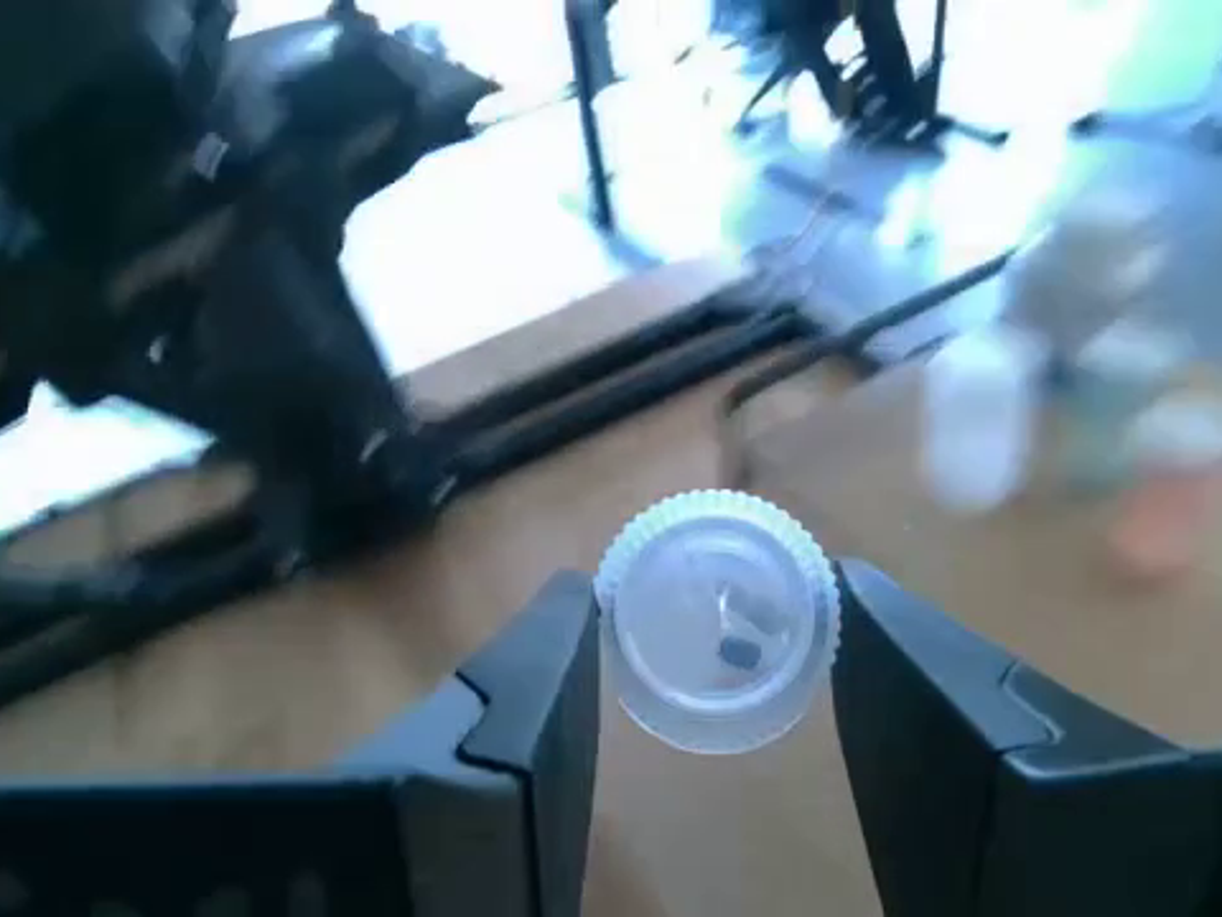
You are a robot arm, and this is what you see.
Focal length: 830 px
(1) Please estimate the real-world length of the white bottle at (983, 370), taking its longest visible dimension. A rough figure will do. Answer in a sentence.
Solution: My estimate is 0.07 m.
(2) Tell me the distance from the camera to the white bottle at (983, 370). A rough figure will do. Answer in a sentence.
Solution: I'd estimate 0.28 m.
